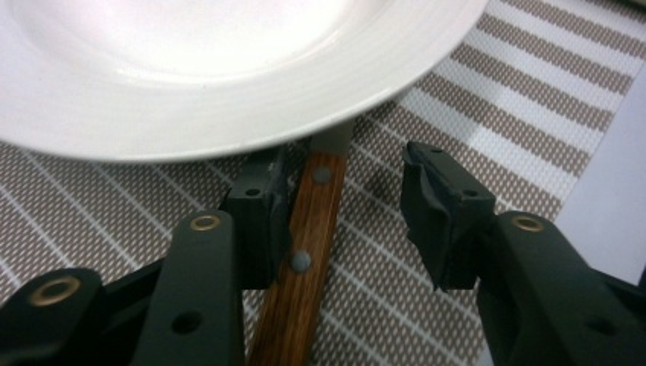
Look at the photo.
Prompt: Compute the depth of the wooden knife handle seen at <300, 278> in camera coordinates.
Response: 0.086 metres

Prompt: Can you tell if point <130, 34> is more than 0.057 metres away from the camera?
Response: yes

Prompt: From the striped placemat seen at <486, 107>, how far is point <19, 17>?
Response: 0.169 metres

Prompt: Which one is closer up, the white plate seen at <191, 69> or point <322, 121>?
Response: point <322, 121>

